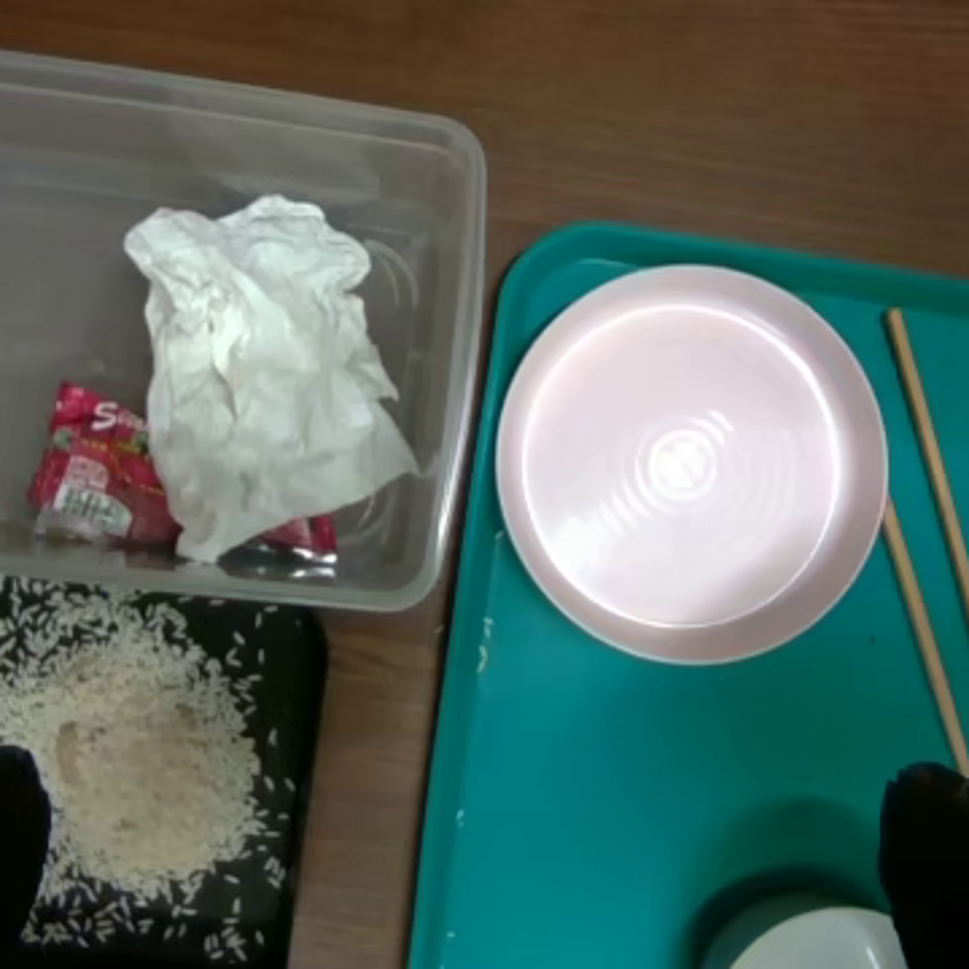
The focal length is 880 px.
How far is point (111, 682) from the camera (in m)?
0.400
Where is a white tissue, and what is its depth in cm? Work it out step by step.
Position in the image: (278, 445)
Edge pixels: (229, 217), (296, 517)
Size in the image = sqrt((296 - 229)**2 + (517 - 217)**2) = 307 px
True size ~ 13.7 cm
Distance = focal length * true size / size in the image = 880 * 13.7 / 307 = 39.3 cm
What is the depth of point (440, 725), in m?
0.406
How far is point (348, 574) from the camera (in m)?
0.403
